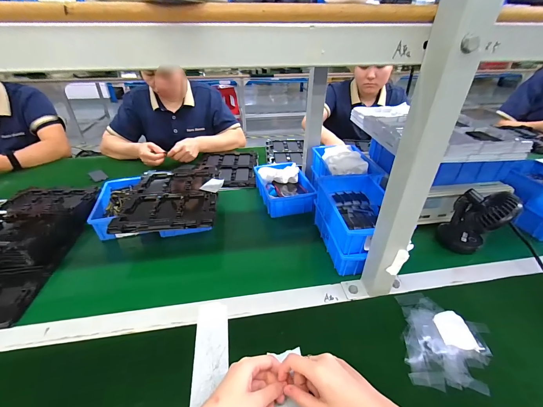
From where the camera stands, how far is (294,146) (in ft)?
3.62

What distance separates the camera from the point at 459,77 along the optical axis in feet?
0.92

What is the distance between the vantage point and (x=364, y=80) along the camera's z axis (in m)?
1.23

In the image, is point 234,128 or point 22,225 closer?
point 22,225

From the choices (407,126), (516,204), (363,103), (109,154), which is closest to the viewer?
(407,126)

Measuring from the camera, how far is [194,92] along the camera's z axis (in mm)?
1061

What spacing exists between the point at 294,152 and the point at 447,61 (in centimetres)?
79.2

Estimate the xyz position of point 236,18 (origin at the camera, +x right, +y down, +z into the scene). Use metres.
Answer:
(-0.036, -0.192, 0.270)

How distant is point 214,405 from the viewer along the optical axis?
0.968 ft

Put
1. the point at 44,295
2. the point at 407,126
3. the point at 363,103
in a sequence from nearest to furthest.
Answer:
1. the point at 407,126
2. the point at 44,295
3. the point at 363,103

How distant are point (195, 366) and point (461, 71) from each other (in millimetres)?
511

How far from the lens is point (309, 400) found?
31.6 cm

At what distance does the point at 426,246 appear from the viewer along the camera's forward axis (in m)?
0.67

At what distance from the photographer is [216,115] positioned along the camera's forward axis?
1.10m

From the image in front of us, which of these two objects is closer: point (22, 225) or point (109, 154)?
point (22, 225)

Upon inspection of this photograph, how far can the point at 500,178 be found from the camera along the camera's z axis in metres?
0.68

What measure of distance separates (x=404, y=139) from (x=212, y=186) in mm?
469

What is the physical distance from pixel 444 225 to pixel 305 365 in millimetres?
499

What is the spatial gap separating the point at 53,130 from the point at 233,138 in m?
0.71

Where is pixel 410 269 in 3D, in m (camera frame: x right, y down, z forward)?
(0.368, 0.176, 0.691)

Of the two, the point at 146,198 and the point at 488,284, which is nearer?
the point at 488,284

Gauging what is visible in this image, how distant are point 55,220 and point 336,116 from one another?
1174 mm

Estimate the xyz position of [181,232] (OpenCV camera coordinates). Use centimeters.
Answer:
(-22.0, 7.1, 63.9)
